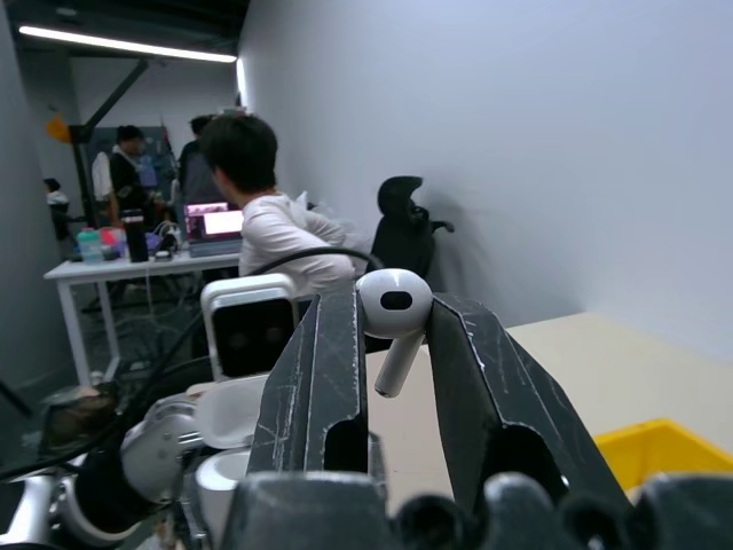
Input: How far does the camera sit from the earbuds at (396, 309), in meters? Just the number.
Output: 0.099
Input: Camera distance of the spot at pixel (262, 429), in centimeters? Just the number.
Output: 6.0
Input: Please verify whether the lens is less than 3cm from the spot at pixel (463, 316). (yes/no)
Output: No
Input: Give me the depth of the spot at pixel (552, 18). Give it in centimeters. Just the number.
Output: 89.8
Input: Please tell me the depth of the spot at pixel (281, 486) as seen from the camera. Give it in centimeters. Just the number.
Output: 4.6
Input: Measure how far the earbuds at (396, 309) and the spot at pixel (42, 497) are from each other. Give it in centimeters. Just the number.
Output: 32.8
